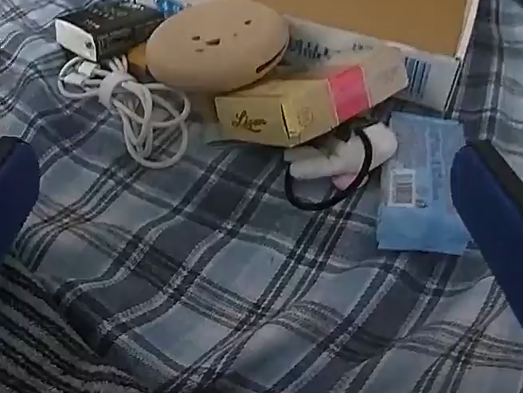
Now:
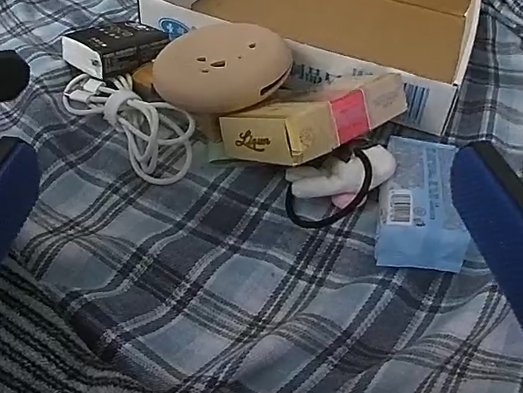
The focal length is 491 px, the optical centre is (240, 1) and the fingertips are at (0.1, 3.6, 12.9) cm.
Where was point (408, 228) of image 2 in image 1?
[410, 210]
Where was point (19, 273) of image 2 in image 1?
[14, 267]
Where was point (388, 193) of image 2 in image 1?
[390, 173]
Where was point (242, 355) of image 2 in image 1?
[240, 345]
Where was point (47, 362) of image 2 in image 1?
[41, 357]
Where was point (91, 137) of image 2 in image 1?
[86, 121]
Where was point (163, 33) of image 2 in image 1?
[158, 12]
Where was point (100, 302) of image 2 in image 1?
[96, 293]
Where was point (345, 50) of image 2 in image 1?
[345, 24]
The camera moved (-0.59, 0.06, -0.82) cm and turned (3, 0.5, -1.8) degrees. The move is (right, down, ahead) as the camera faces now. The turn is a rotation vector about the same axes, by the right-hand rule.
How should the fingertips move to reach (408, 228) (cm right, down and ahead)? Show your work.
Same point in image 1: (410, 210)
Lens distortion: too large to triangulate
Depth by eye ~ 19.1 cm
Right of the camera ~ 7.4 cm
Down from the camera ~ 10.0 cm
From the fingertips = (right, down, depth) - fingertips = (7.4, 10.0, 19.1) - (0.1, 3.6, 12.9) = (7.3, 6.4, 6.2) cm
Would closing now pinch that exact spot? no
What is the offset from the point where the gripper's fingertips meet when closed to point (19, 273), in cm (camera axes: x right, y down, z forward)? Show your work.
Same point in image 1: (14, 267)
Lens distortion: too large to triangulate
Depth by eye ~ 16.0 cm
Right of the camera ~ -8.9 cm
Down from the camera ~ 10.9 cm
From the fingertips = (right, down, depth) - fingertips = (-8.9, 10.9, 16.0) - (0.1, 3.6, 12.9) = (-9.0, 7.3, 3.1) cm
Would closing now pinch that exact spot? no
